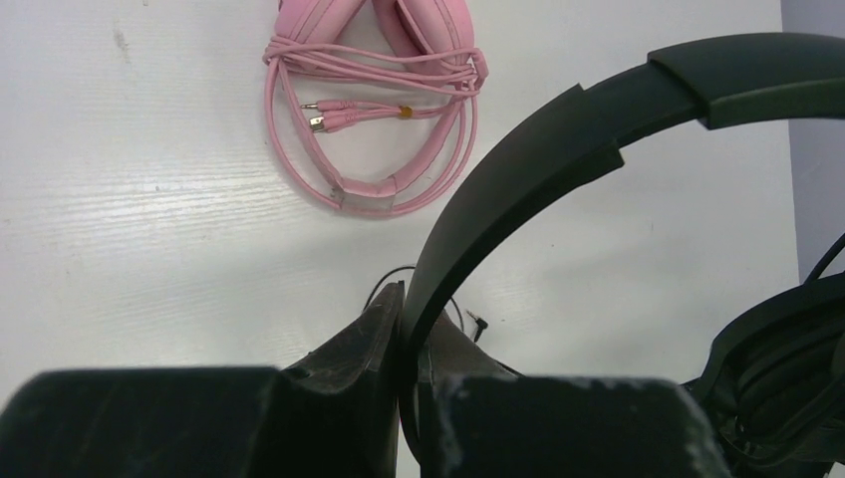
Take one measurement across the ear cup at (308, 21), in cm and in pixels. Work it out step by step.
Actual size ≈ 5.1 cm
Endpoints: (276, 21), (348, 21)
Size in pixels = 348 − 276 = 72 px
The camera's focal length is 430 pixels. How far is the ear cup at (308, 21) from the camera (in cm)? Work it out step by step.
Distance from the camera = focal length × actual size ÷ size in pixels = 430 × 5.1 ÷ 72 = 30.5 cm
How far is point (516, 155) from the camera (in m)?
0.076
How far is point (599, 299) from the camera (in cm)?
51.1
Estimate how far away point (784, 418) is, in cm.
13.0
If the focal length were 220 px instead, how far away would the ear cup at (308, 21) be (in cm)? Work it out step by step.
Distance from the camera = focal length × actual size ÷ size in pixels = 220 × 5.1 ÷ 72 = 15.6 cm
